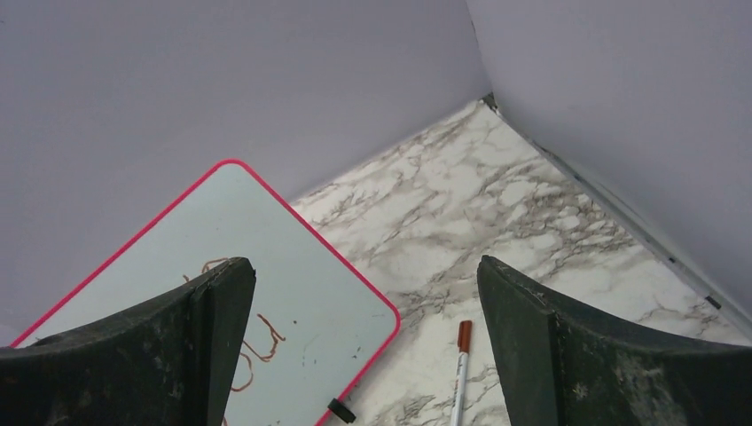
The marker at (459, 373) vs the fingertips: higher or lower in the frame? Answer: The marker at (459, 373) is lower in the frame.
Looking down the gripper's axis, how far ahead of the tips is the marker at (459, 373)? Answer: 6.0 cm in the pointing direction.
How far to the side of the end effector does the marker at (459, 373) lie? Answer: For the marker at (459, 373): 9.7 cm to the right.
